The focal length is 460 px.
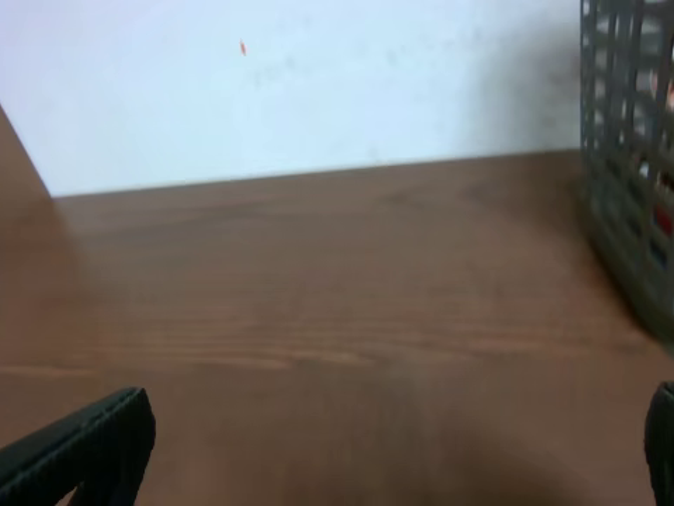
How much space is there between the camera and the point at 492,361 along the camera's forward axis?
0.31 m

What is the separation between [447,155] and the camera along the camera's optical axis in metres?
0.60

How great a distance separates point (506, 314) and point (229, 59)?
449 millimetres

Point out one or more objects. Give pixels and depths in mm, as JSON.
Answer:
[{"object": "white wall", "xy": [336, 85], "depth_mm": 568}]

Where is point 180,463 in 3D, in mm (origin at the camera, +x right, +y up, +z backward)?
(-31, -42, -93)

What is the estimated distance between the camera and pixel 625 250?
0.31m

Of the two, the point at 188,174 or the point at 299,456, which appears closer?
the point at 299,456

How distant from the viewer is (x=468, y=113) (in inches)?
22.19

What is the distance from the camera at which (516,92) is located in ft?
1.78

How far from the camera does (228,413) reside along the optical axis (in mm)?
310

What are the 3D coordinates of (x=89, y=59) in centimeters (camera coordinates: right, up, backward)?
(-31.2, 24.4, -59.4)

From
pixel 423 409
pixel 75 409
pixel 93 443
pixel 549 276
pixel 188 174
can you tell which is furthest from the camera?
pixel 188 174

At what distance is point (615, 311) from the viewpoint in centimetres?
32.3

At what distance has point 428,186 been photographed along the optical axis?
54.5 centimetres

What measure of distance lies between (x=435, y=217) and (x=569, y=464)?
28.9 cm

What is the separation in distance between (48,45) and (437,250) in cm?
54.8

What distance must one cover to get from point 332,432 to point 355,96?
1.389 feet

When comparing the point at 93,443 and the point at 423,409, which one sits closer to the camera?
the point at 93,443
